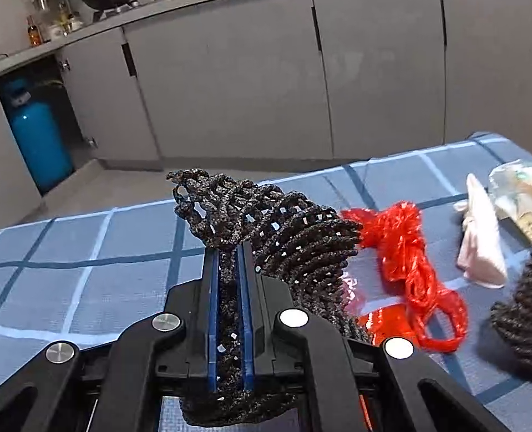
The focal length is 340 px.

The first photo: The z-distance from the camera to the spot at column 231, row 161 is 57.3 inches.
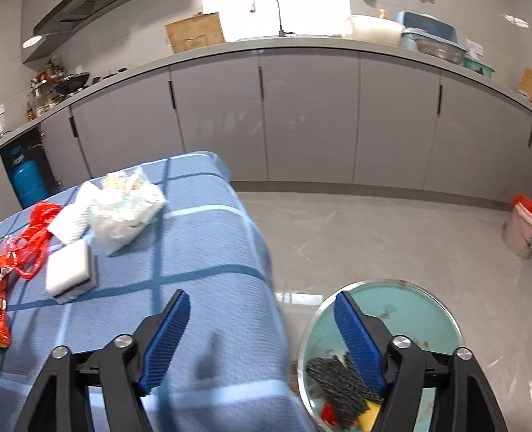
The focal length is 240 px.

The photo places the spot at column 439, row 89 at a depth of 30.3 inches.
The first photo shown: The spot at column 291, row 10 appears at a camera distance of 38.7 inches.
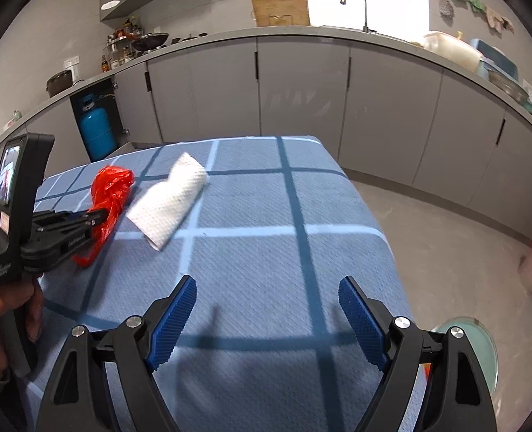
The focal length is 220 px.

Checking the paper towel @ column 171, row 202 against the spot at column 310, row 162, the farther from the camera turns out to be the spot at column 310, row 162.
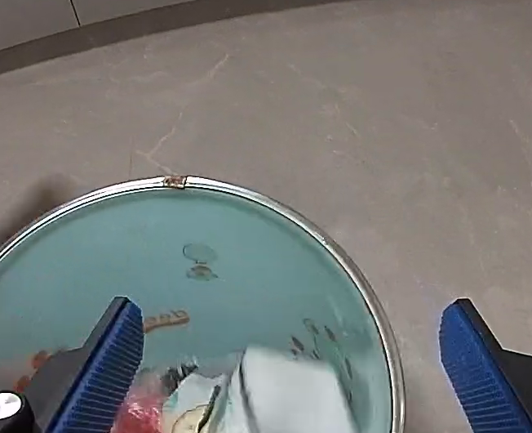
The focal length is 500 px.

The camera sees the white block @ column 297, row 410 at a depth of 8.4 inches.
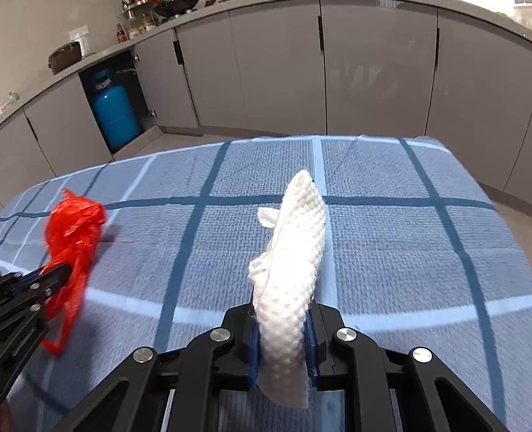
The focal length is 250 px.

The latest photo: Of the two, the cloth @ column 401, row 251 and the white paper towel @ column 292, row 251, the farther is the cloth.
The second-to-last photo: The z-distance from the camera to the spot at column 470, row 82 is 35.2 inches.
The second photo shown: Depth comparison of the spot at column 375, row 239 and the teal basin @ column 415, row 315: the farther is the spot at column 375, row 239.
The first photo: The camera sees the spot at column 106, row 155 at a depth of 66.2 inches.
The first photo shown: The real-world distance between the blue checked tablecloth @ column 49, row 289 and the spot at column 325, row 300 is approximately 12.4 inches.
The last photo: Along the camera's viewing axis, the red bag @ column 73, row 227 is 6.4 inches out.
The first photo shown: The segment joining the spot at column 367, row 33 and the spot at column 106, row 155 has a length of 55.7 inches.
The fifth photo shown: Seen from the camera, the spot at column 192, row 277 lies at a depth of 6.6 inches.
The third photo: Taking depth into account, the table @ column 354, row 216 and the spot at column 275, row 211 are 3.2 inches apart.
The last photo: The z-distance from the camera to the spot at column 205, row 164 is 10.4 inches.
